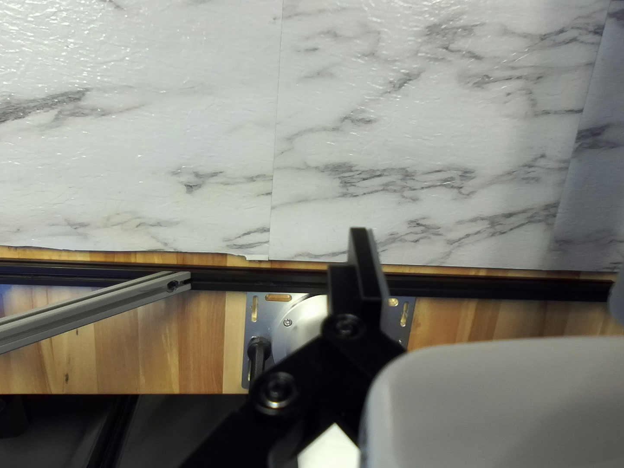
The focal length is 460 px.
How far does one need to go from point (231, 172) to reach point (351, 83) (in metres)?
0.143

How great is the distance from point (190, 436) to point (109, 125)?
74.7 cm

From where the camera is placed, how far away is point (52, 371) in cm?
50.0

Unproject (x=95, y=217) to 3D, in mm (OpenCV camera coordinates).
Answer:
(-212, -16, 448)

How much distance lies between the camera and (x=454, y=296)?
51.6 cm

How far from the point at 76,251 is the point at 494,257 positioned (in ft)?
1.450

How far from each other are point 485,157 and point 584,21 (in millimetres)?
153

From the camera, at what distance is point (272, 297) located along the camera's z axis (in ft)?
1.618

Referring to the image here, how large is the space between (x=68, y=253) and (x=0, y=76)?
0.170 meters

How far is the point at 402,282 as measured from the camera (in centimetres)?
50.5

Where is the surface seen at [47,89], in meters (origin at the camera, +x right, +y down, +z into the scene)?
(-0.235, -0.129, 0.406)

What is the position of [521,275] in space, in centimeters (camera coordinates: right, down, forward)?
(23.9, 4.7, 52.5)

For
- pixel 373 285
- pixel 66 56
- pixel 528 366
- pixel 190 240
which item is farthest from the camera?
pixel 190 240

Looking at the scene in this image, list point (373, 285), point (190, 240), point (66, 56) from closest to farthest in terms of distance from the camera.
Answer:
point (373, 285) < point (66, 56) < point (190, 240)

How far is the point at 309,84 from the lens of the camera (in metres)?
0.429

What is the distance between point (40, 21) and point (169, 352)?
1.124 ft

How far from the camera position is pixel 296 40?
416 millimetres

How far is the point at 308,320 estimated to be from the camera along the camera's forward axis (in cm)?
46.2

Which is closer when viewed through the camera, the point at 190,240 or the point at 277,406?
the point at 277,406

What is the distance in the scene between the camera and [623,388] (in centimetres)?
6.8

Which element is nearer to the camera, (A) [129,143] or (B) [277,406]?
(B) [277,406]

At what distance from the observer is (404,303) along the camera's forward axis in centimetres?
51.3
